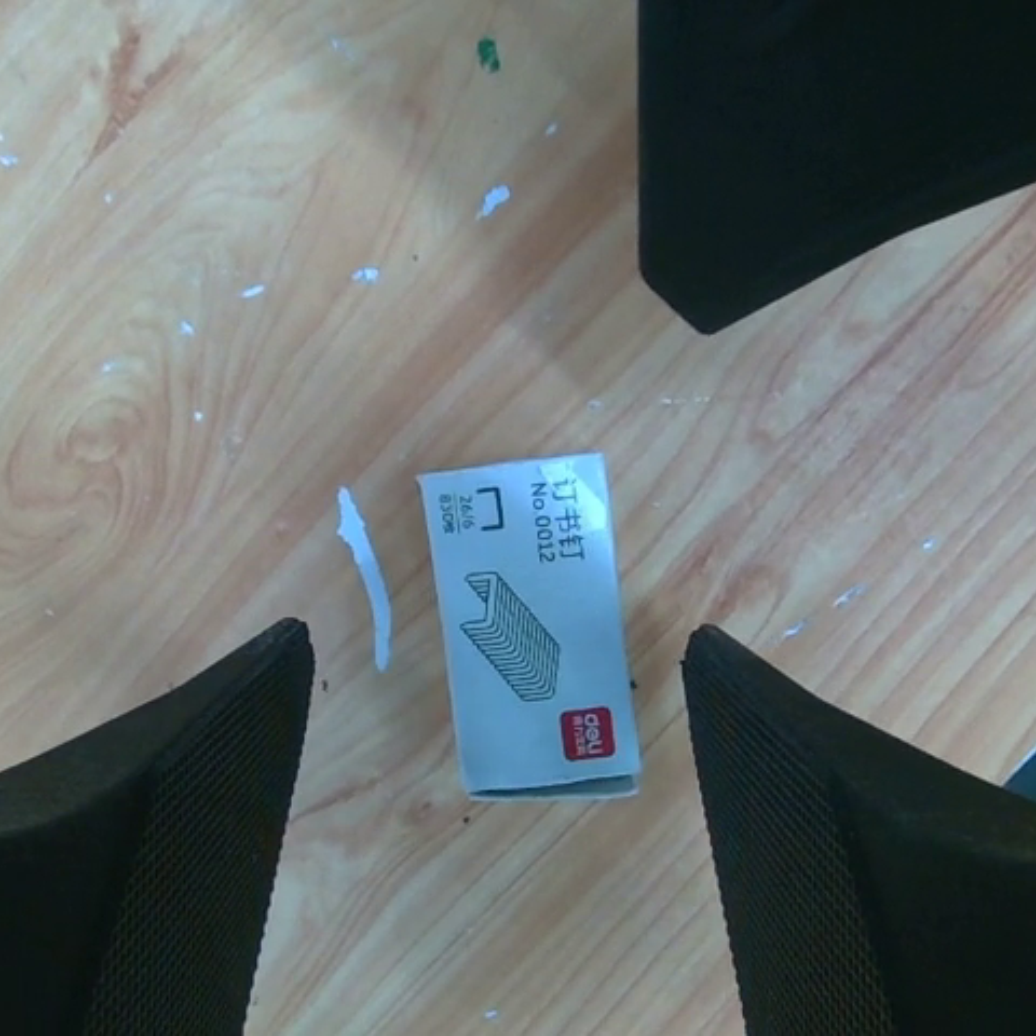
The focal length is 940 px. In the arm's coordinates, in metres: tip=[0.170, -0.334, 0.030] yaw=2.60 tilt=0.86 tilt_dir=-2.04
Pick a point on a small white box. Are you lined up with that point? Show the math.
Small white box: at (519, 516)
Spot straight below the gripper: (498, 638)
Error right in the image ≈ 0.003 m
Error up in the image ≈ 0.020 m
Image right, in the arm's axes = (cos(yaw), sin(yaw)) = (cos(2.60), sin(2.60)) = (-0.857, 0.516)
Image up, in the arm's axes = (-sin(yaw), cos(yaw)) = (-0.516, -0.857)
Move = error right · image right + error up · image up = 0.003 · (-0.857, 0.516) + 0.020 · (-0.516, -0.857) = (-0.013, -0.016) m
Goal = tip + move = (0.170, -0.334) + (-0.013, -0.016) = (0.157, -0.350) m
Length of the move = √((-0.013)² + (-0.016)²) = 0.021 m
Lined up (within 0.02 m)? 0.021 ≥ 0.02, so no
